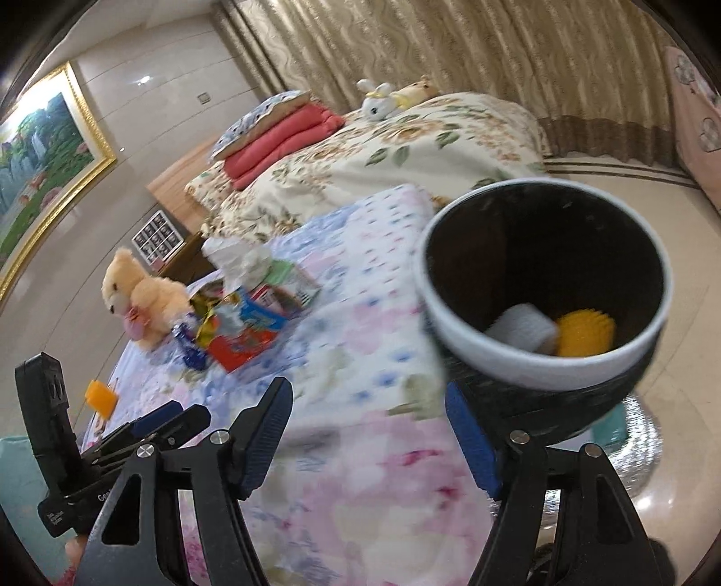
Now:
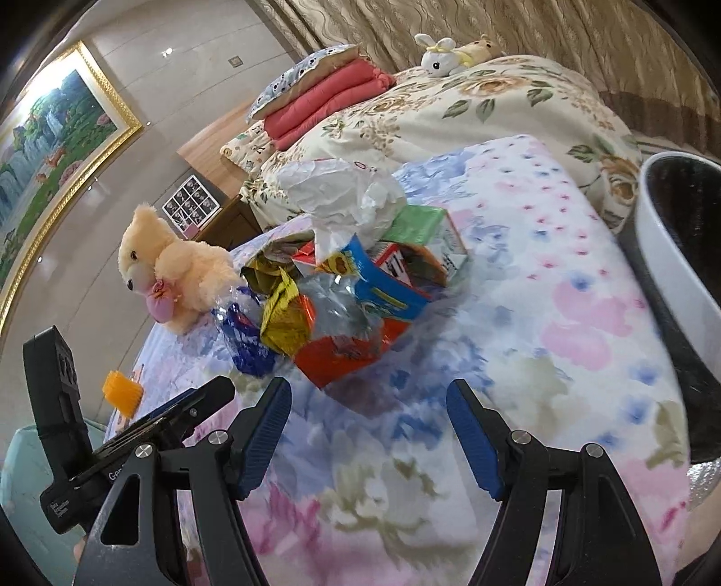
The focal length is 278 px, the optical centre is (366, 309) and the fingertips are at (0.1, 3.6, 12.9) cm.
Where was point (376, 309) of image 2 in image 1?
[254, 324]
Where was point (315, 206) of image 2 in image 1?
[223, 264]
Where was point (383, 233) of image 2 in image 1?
[262, 278]
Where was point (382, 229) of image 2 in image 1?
[260, 276]
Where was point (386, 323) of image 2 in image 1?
[263, 332]
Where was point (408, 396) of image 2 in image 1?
[268, 372]
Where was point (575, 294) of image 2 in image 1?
[368, 309]
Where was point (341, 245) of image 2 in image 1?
[236, 287]
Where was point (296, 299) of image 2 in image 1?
[211, 318]
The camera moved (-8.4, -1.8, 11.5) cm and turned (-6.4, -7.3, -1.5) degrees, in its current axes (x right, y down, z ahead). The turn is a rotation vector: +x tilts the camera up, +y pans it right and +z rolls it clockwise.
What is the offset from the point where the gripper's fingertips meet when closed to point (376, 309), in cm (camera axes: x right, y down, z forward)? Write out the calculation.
In image 1: (254, 324)
Lens distortion: too large to triangulate
Estimated depth ≈ 15.6 cm
Right of the camera = (x − centre x) × depth ÷ focal length = (376 − 366) × 15.6 ÷ 278 = 0.6 cm
Down from the camera = (y − centre y) × depth ÷ focal length = (309 − 309) × 15.6 ÷ 278 = 0.0 cm
Offset = (right, down, depth) − fingertips = (0.6, 0.0, 15.6) − (0.1, 3.6, 12.9) = (0.5, -3.6, 2.7) cm
If I closed now, would that point be between the fingertips? no
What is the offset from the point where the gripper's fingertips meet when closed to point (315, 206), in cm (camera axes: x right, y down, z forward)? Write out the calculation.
In image 1: (223, 264)
Lens distortion: too large to triangulate
Estimated depth ≈ 15.2 cm
Right of the camera ≈ -3.0 cm
Down from the camera ≈ -6.0 cm
Offset = (right, down, depth) − fingertips = (-3.0, -6.0, 15.2) − (0.1, 3.6, 12.9) = (-3.1, -9.6, 2.3) cm
If I closed now, would that point be between the fingertips? no
